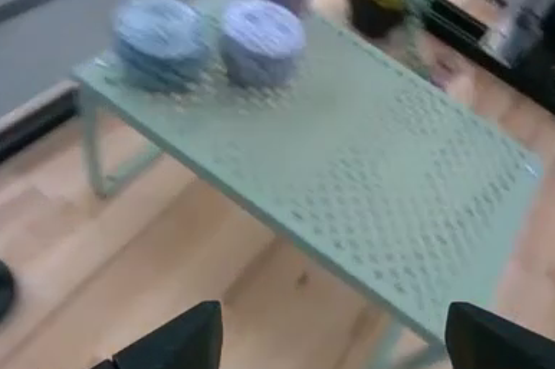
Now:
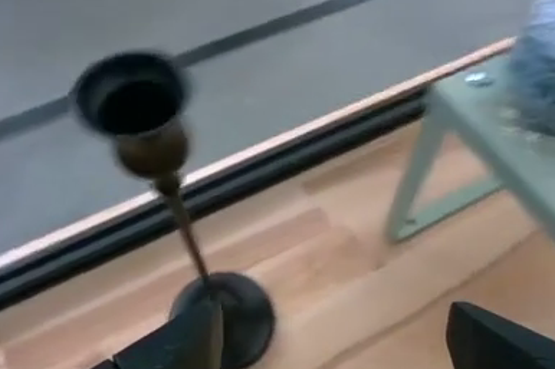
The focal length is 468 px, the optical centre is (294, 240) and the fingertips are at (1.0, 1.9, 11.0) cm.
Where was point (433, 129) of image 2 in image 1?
[88, 103]
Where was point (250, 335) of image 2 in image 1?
out of view
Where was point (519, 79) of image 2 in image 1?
[122, 60]
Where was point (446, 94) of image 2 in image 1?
[82, 75]
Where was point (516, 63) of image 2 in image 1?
[118, 50]
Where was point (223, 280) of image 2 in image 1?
out of view
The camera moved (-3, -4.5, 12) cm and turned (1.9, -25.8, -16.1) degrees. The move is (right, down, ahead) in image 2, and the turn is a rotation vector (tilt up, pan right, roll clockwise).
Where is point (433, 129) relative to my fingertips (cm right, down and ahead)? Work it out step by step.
Same point in image 1: (88, 103)
Lens distortion: small
With the camera's turn undone = (88, 103) rotated by (-1.9, 25.8, 16.1) degrees = (348, 109)
Disparity in x = 348 − 433 = -85 px
Pixels from centre = 348 − 294 = 54 px
Depth = (focal length × move right − pixels from centre × move ahead) ÷ disparity = (468 × (-3) − 54 × 12) ÷ (-85) = (-1404 − 648) ÷ (-85) = -2052 ÷ (-85) = 24.1 cm
Right of the camera = (x − centre x) × depth ÷ focal length = (433 − 294) × 24.1 ÷ 468 = 7.2 cm
Down from the camera = (y − centre y) × depth ÷ focal length = (129 − 240) × 24.1 ÷ 468 = -5.7 cm
From the fingertips = (right, down, depth) − fingertips = (7.2, -5.7, 24.1) − (1.0, 1.9, 11.0) = (6.2, -7.6, 13.1) cm
Between the fingers? no
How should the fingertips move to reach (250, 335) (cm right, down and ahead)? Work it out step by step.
Same point in image 1: out of view, so can't triangulate
Depth by eye ≈ 28.8 cm
Right of the camera = (x − centre x) × depth ÷ focal length = (250 − 294) × 28.8 ÷ 468 = -2.7 cm
Down from the camera = (y − centre y) × depth ÷ focal length = (335 − 240) × 28.8 ÷ 468 = 5.8 cm
From the fingertips = (right, down, depth) − fingertips = (-2.7, 5.8, 28.8) − (1.0, 1.9, 11.0) = (-3.7, 3.9, 17.8) cm
Between the fingers? no
